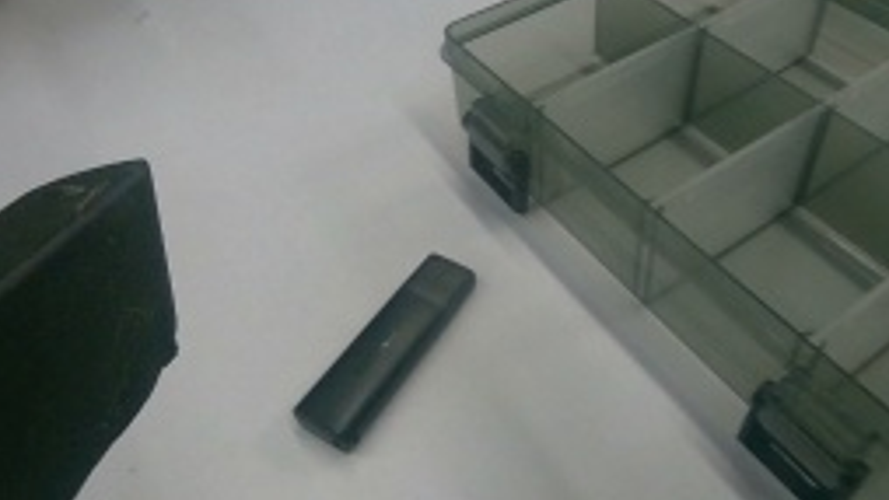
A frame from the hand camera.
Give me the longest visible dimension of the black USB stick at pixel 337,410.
6.1 centimeters end to end.
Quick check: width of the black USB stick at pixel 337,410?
Approximately 1.6 centimeters.
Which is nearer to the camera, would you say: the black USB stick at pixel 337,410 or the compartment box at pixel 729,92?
The black USB stick sits closer.
